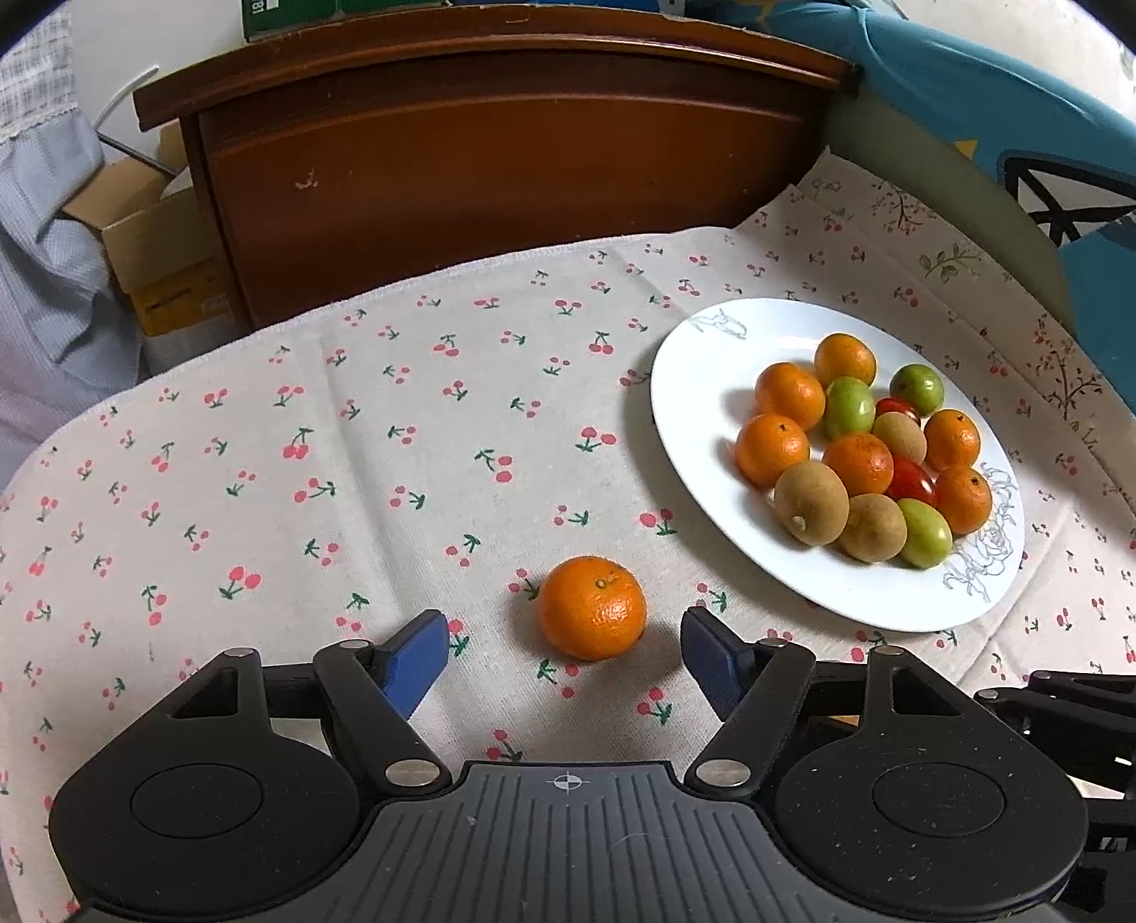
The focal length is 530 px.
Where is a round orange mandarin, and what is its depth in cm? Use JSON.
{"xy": [591, 608], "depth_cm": 14.9}
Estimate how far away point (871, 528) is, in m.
0.171
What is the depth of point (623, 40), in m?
0.227
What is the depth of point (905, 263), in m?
0.285
